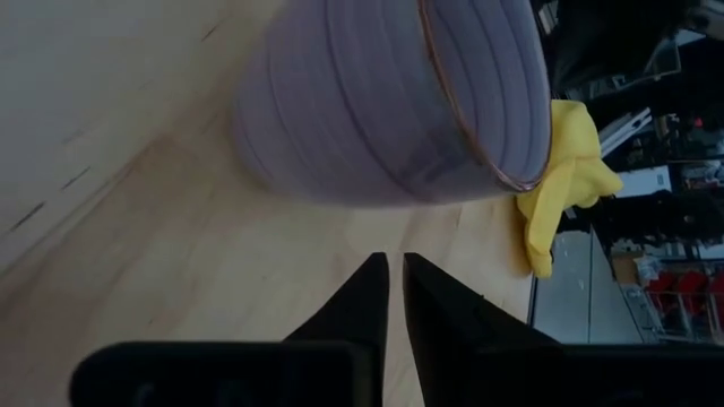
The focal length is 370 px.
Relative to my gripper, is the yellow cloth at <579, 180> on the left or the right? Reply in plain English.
In the photo, the yellow cloth at <579, 180> is found to the right of the gripper.
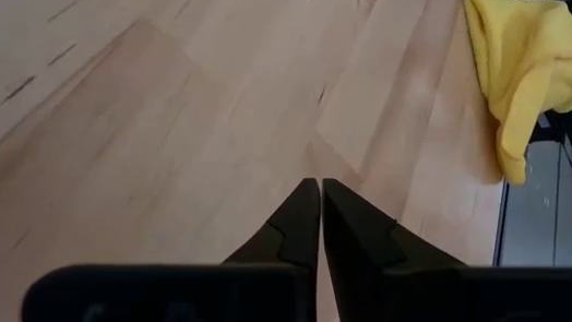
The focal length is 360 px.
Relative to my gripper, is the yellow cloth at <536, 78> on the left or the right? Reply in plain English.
In the photo, the yellow cloth at <536, 78> is found to the right of the gripper.
